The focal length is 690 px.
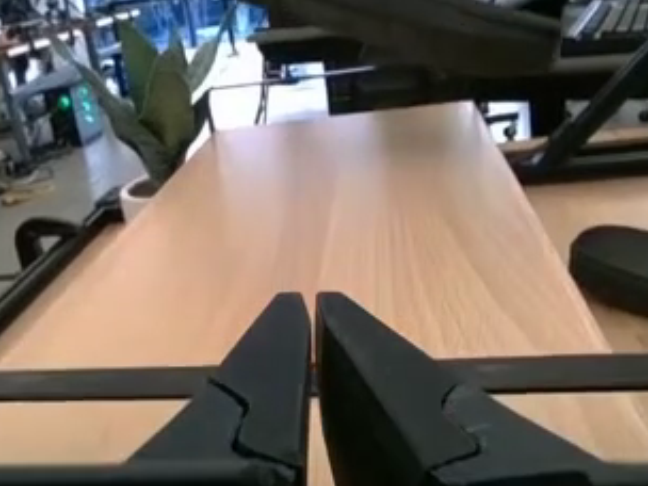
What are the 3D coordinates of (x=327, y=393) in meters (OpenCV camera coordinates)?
(0.000, 0.019, 0.091)

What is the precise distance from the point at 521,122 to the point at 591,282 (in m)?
0.584

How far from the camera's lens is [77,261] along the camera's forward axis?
2.280ft

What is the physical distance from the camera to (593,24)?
106.9 centimetres

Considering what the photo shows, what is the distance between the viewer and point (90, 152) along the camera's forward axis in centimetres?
449.0

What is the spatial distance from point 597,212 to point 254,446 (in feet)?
2.154

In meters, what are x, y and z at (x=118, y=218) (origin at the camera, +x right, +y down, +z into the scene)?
(-0.238, -0.028, 0.773)

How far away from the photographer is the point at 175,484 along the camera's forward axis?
0.035 m

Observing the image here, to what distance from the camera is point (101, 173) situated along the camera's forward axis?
4017 mm

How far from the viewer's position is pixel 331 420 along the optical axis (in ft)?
0.296

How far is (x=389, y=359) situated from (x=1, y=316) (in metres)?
0.575

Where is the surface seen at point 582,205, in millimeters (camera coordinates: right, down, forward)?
(242, -37, 684)

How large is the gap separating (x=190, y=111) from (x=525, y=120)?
23.89 inches

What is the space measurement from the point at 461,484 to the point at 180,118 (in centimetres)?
59.0

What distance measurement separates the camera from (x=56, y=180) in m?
3.988

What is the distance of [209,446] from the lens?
61 millimetres

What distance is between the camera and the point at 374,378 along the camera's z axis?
0.077m

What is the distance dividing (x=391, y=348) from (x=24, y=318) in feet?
1.892
